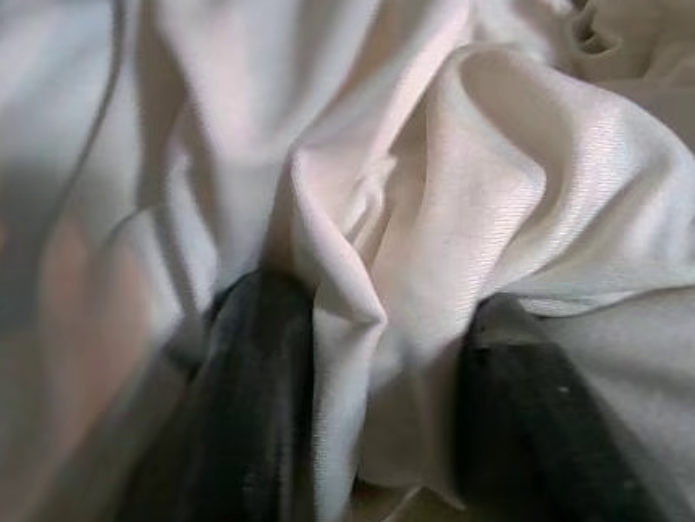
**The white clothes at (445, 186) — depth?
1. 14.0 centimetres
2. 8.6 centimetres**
2.

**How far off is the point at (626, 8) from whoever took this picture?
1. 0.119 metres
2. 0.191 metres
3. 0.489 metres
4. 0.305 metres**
1.

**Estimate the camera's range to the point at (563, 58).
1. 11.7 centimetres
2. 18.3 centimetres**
1.

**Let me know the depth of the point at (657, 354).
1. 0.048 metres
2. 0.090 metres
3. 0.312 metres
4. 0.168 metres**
2.

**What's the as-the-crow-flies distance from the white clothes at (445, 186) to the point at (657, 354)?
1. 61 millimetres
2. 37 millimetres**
2.

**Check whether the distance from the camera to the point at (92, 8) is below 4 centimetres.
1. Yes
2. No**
2.

